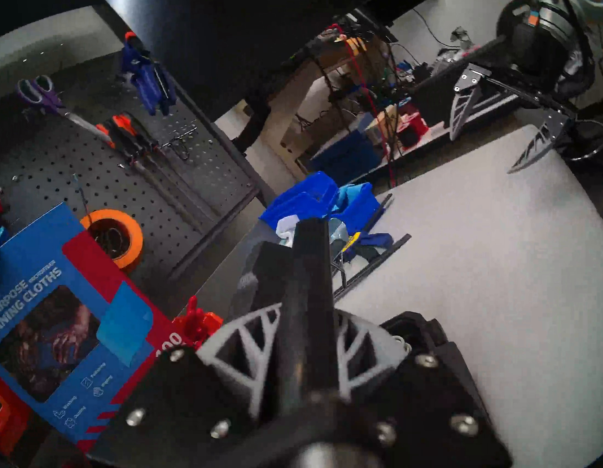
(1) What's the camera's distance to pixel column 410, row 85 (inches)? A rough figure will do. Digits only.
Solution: 55
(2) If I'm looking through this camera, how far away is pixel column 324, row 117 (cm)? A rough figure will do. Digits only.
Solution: 113
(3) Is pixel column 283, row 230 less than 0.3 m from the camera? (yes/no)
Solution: No.
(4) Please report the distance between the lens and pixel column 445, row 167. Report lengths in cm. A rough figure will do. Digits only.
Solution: 58
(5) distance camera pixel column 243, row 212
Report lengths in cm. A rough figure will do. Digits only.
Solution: 74
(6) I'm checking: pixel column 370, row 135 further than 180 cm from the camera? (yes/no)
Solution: No.
